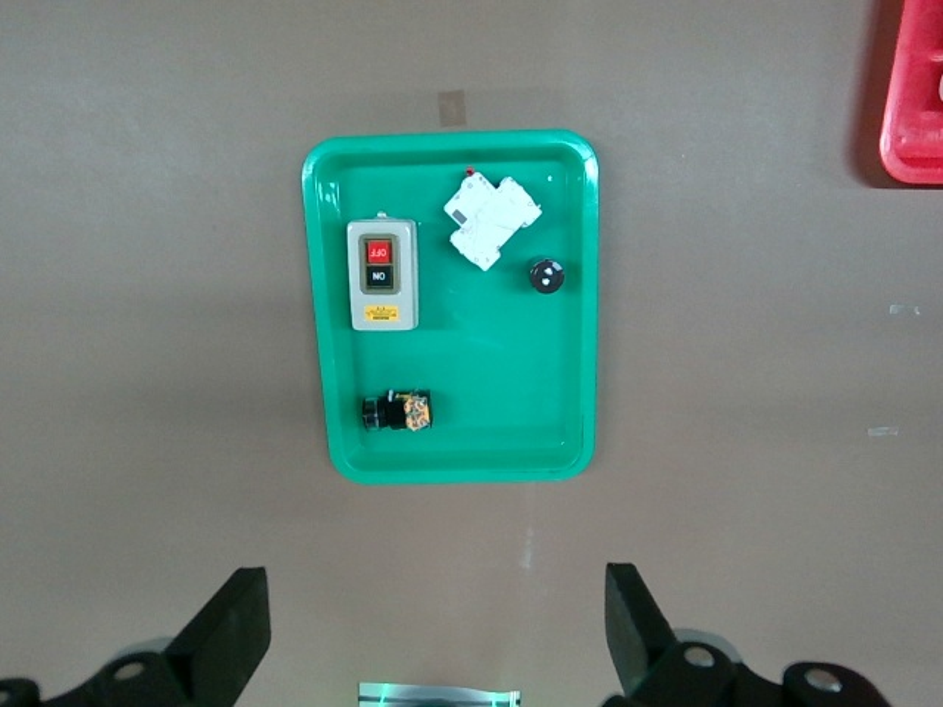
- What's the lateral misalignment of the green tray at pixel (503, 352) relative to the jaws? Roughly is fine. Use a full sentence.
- Measured sideways from the fingers, the position of the green tray is 36 millimeters to the right.
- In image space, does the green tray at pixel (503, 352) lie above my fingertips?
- Yes.
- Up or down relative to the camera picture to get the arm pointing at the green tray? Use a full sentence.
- Per the wrist feed, pointing the jaws at the green tray needs a move up.
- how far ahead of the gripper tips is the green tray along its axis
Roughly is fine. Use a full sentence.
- The approach-axis offset between the TCP and the green tray is 410 millimeters.
